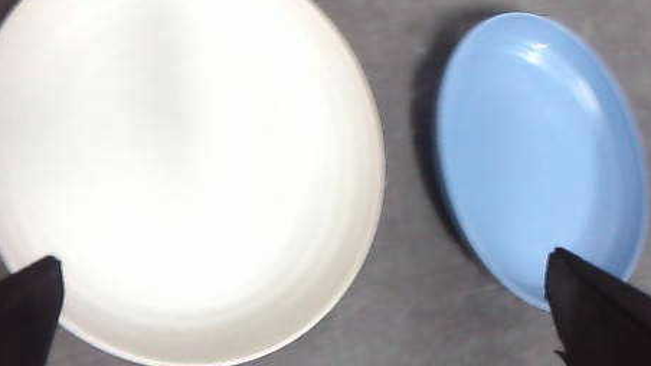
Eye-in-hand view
The blue plate at (542, 156) is positioned to the gripper's right.
Measured from the fingertips, the white plate at (176, 137) is 0.22 m away.
The along-axis distance from the fingertips to the blue plate at (542, 156) works out to 0.31 m.
